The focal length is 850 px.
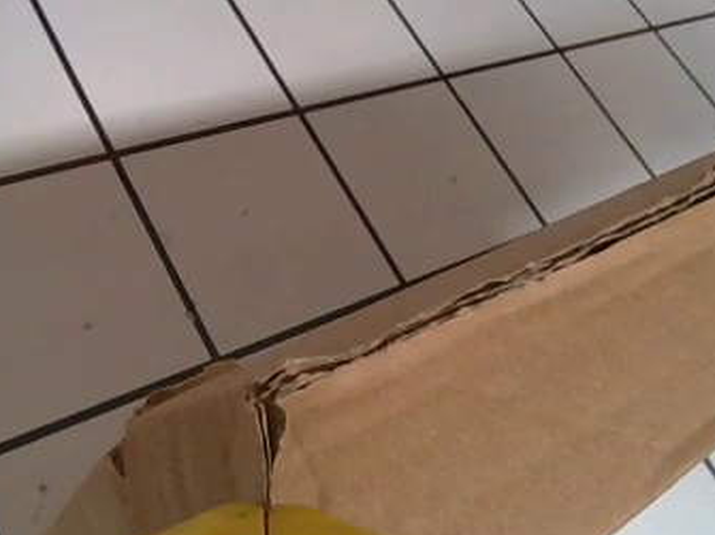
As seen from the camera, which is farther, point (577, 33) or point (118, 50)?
point (577, 33)

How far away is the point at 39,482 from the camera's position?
273 mm

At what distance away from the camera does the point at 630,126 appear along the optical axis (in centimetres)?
51.9

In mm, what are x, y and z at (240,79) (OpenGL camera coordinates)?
(-57, 90, -399)

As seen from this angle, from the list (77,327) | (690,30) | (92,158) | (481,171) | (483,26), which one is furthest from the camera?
(690,30)

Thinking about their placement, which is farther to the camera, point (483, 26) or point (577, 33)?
point (577, 33)

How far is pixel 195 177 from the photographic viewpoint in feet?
1.181

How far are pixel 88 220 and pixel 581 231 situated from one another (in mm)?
210

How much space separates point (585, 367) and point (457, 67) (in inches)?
12.90

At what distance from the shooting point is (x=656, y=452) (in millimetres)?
179

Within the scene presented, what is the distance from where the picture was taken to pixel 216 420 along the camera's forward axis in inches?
4.27

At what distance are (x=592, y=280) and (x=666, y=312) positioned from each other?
22mm

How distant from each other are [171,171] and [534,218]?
19.2 cm

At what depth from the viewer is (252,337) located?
0.336 m

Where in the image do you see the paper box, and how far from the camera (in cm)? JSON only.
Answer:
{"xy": [573, 367], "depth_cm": 17.3}

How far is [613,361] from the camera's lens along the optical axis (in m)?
0.180

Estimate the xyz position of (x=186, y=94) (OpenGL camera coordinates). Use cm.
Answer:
(-7.9, 8.0, -38.0)

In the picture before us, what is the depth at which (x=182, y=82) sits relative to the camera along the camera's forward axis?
1.255 feet
